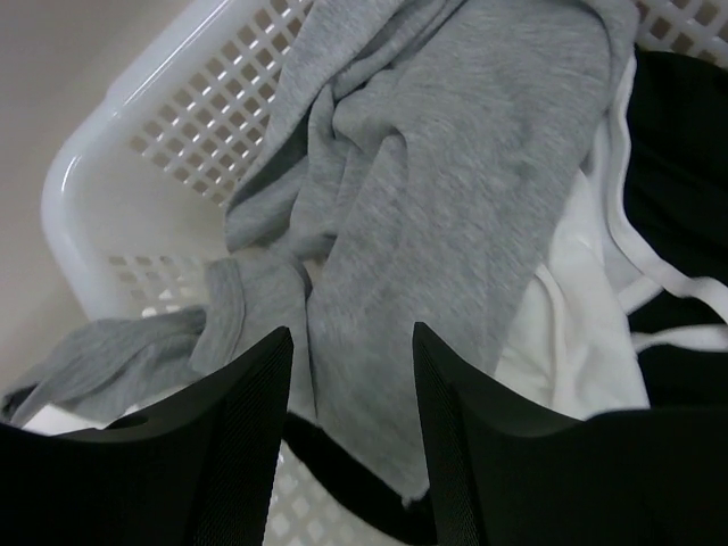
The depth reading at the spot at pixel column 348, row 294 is 17.4 cm.
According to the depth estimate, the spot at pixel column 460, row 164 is 15.9 cm from the camera.
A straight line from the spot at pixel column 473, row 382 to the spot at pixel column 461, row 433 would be 2.1 cm long.
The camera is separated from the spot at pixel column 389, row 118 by 16.7 cm.
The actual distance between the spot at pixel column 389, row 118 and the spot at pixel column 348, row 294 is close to 6.8 cm.
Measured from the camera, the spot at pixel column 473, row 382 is 9.4 cm away.
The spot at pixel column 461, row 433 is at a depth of 7.4 cm.
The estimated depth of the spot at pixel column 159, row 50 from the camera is 19.3 cm.
